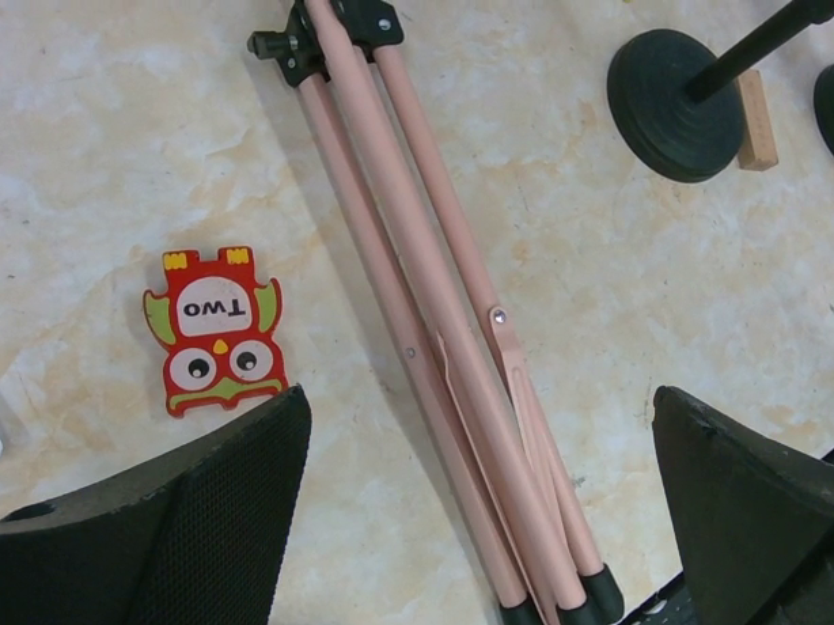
> Plotting raw top-origin pixel (x, y) centers on a standard y-up chart, which point sits nearer the chart's top, the wooden block @ [758, 148] or the red owl toy?
The red owl toy.
> With +z pointing forward from the camera, does the red owl toy have the greater z coordinate compared with the wooden block @ [758, 148]?
No.
> From the camera's view, to catch the red owl toy before it topples sideways into the wooden block @ [758, 148], put the support on its left or right side?
Right.
> Which is nearer to bumping into the top border of the picture: the red owl toy or the wooden block @ [758, 148]?
The wooden block.
> If I exchange the positions of the wooden block @ [758, 148] and the red owl toy, which way does the wooden block @ [758, 148] travel in this photo, left or right?
Left.
